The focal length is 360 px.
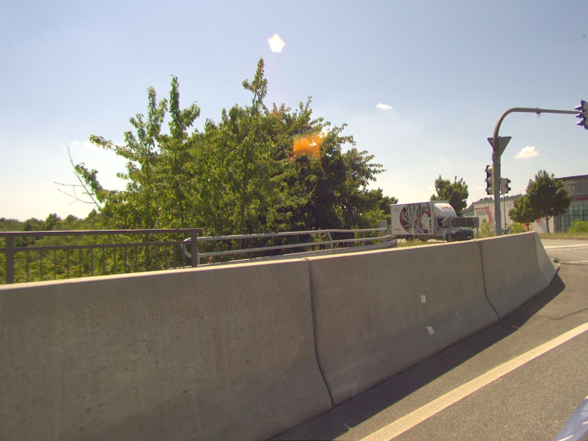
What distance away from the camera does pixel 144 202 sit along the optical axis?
22.6 feet

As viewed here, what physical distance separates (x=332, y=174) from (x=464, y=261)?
32.2ft

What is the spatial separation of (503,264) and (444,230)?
23384 millimetres

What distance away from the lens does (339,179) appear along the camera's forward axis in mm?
15394

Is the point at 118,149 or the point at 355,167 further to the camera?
the point at 355,167

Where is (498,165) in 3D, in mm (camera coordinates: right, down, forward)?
(7703, -1993, 13450)

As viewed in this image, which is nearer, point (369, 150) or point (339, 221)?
point (339, 221)

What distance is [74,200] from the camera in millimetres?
6791

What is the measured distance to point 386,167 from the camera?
14002 mm

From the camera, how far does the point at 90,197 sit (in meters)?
6.56

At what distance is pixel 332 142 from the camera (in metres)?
14.7

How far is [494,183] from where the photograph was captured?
13878 millimetres

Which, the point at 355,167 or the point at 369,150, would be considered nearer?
the point at 355,167

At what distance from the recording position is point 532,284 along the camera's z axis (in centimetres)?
685

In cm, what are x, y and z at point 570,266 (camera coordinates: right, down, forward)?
(806, 128, 1039)

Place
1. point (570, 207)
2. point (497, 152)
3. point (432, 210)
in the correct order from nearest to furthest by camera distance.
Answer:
point (497, 152) → point (432, 210) → point (570, 207)

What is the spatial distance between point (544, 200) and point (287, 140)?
1793 inches

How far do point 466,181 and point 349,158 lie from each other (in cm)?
4246

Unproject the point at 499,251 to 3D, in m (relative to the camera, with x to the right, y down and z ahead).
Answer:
(3.40, 0.49, 5.94)

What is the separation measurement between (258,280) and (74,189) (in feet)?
23.3

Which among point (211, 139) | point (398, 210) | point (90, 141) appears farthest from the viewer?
point (398, 210)

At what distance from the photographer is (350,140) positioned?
50.3 feet

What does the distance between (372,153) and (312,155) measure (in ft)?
10.8
